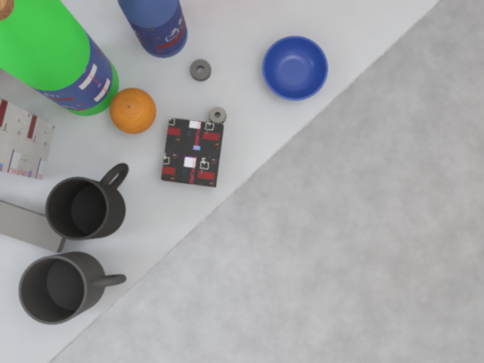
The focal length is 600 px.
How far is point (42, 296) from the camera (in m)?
0.755
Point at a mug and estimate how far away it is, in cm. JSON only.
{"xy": [63, 286], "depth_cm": 78.2}
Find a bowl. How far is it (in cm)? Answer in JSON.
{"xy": [295, 68], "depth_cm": 80.1}
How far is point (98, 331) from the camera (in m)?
1.507
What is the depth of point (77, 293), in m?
0.781
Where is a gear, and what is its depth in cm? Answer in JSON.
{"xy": [200, 65], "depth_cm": 79.2}
